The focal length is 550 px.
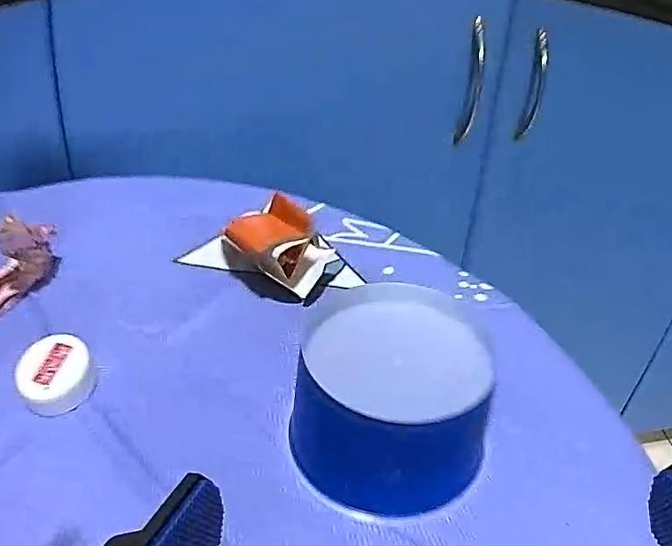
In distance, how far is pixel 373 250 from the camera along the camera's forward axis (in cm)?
32.1

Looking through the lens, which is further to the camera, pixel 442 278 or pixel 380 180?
pixel 380 180

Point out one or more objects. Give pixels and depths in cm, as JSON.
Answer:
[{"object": "table run blue cabinets", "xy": [277, 73], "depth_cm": 40.7}]

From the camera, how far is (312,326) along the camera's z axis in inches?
7.56

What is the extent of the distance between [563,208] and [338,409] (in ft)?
1.48

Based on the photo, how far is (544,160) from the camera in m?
0.49

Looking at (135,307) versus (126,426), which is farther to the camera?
(135,307)

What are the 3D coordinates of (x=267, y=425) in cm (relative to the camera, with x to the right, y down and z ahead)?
(-2.9, 6.2, 21.8)

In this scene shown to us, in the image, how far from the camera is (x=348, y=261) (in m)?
0.31

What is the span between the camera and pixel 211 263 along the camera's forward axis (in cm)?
30.6

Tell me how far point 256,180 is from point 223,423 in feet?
0.93

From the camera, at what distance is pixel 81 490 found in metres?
0.19

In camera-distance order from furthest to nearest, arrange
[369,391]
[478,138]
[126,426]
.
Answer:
[478,138] → [126,426] → [369,391]

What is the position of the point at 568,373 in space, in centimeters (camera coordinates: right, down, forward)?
(11.3, 4.9, 24.5)

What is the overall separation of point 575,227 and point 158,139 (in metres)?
0.43

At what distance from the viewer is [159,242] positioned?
0.32 m

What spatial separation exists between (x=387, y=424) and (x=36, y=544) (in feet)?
0.47

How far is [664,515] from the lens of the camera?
8.7 centimetres
